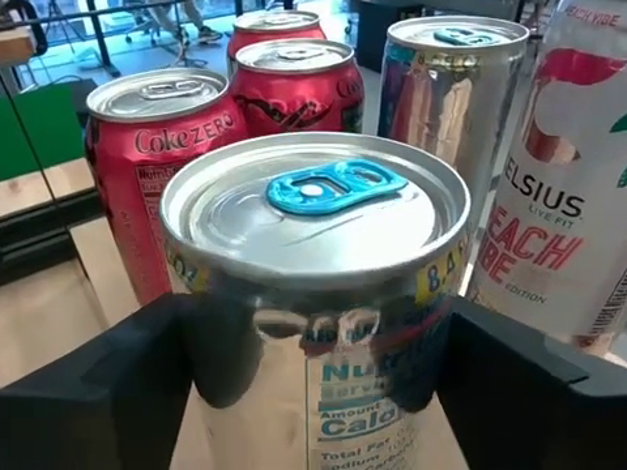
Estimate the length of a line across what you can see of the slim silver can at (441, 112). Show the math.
Real size ~ 4.8 cm
Endpoints: (381, 96), (504, 129)
Size in the image = sqrt((504 - 381)**2 + (129 - 96)**2) = 127 px
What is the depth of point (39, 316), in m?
0.299
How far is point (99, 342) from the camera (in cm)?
7.2
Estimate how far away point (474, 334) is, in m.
0.078
